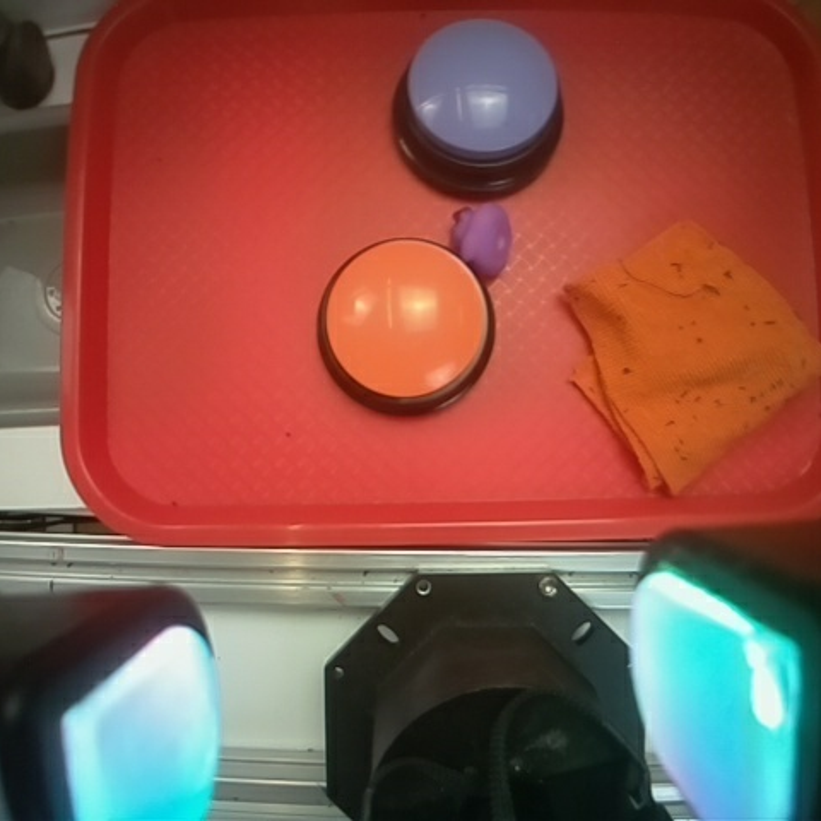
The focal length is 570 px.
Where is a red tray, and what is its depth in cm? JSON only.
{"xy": [219, 460], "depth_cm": 28.1}
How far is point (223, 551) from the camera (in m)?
0.278
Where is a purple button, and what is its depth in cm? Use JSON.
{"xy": [481, 88], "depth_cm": 25.9}
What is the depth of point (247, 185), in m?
0.288
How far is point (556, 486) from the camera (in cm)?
28.3
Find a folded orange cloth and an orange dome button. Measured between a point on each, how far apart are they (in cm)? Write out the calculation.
Folded orange cloth: at (693, 349), depth ~ 25.6 cm
Orange dome button: at (404, 315), depth ~ 25.4 cm
Difference across the image ~ 13.3 cm
Depth difference = 25.6 - 25.4 = 0.2 cm
Straight-line distance = sqrt(difference across the image**2 + depth difference**2) = sqrt(13.3**2 + 0.2**2) = 13.3 cm
